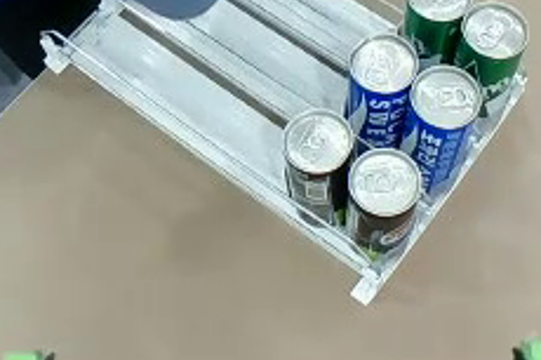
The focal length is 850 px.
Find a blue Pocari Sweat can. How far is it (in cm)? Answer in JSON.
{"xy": [382, 74], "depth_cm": 61.5}
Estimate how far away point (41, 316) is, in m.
0.680
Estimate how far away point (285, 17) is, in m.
0.801
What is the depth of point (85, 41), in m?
0.799
